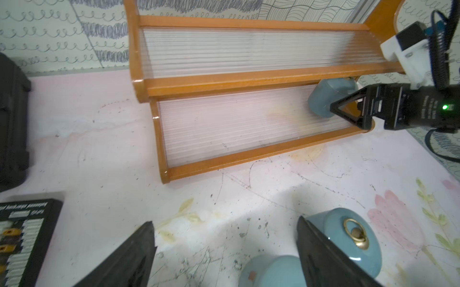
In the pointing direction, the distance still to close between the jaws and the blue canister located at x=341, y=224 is 3 in.
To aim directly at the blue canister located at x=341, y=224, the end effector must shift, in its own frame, down.
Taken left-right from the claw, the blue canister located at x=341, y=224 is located 6 in to the right.
